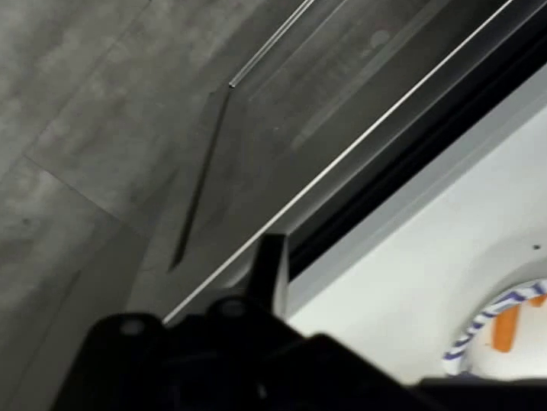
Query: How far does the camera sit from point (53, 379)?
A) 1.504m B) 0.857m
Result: B
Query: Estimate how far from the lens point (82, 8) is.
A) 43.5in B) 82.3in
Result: A
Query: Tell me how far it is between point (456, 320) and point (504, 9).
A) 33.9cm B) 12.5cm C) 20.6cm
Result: C
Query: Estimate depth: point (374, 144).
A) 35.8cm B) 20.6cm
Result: A
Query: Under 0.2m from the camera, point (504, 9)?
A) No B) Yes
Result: A
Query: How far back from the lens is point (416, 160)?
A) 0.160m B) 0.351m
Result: B
